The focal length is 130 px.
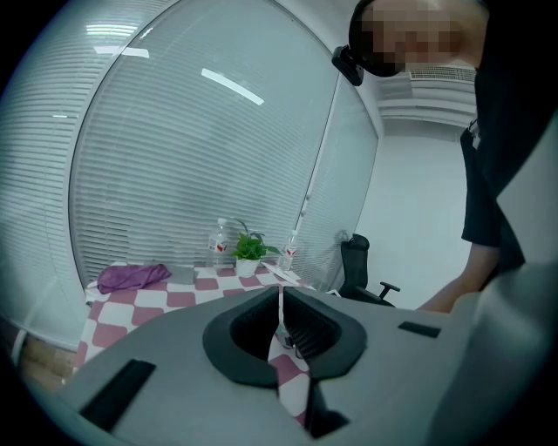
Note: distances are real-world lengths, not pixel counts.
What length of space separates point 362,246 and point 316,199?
100.8cm

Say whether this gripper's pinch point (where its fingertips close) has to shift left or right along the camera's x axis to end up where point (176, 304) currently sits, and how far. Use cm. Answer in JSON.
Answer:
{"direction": "left", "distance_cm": 30.2}

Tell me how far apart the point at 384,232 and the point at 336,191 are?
922 millimetres

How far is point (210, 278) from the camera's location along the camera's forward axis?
45.3cm

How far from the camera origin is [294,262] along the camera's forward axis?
0.948 metres

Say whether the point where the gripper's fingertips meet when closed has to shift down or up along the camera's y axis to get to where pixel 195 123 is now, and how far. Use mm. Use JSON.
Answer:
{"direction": "up", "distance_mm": 422}

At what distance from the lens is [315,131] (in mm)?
711

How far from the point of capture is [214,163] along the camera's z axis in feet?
1.517

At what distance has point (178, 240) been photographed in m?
0.454

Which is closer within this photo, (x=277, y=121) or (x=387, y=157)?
(x=277, y=121)

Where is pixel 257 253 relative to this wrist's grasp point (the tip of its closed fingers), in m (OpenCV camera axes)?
(-0.101, 0.081, 0.439)

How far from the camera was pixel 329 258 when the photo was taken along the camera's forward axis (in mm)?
1314

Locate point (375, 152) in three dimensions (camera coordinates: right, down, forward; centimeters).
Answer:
(131.5, -96.2, 144.4)

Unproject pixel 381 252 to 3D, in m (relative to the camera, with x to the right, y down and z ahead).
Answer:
(1.226, 0.356, 1.332)

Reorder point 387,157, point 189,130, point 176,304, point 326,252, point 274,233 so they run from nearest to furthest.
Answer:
1. point 176,304
2. point 189,130
3. point 274,233
4. point 326,252
5. point 387,157

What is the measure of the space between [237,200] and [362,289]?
3.936ft

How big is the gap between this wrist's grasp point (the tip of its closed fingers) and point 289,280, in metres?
0.538

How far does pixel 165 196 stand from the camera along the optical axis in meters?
0.387

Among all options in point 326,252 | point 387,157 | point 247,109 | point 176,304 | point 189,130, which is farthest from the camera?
point 387,157

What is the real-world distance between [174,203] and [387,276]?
199.3 cm

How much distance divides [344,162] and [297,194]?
618mm

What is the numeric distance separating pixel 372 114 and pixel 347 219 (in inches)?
54.80

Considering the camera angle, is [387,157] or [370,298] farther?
[387,157]

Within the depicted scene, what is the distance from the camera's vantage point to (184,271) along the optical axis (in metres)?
0.423

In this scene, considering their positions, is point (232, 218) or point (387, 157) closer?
point (232, 218)

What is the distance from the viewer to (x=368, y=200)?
150.5 centimetres

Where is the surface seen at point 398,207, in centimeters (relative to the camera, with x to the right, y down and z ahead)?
(142.3, -18.0, 126.0)
